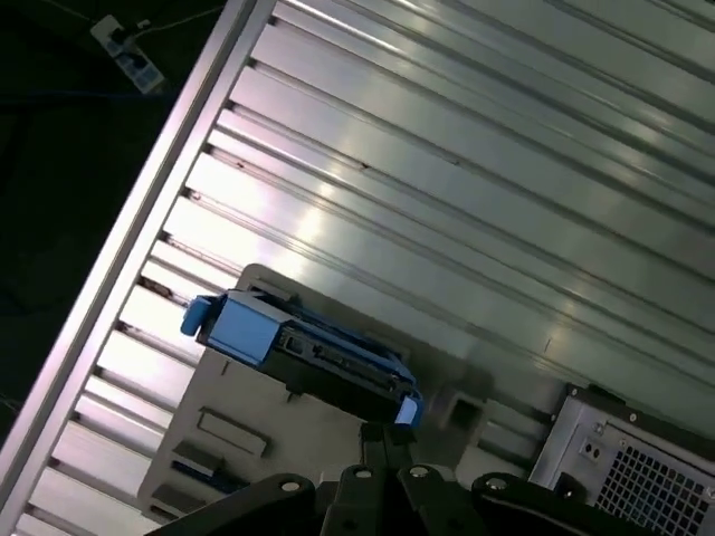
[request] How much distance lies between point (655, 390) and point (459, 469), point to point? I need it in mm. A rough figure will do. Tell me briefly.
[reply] About 173 mm, straight-line.
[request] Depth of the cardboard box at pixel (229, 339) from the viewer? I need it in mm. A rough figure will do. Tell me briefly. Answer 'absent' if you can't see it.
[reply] absent
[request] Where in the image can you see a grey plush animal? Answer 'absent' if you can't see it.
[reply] absent
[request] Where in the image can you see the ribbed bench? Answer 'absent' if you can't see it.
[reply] (447, 168)
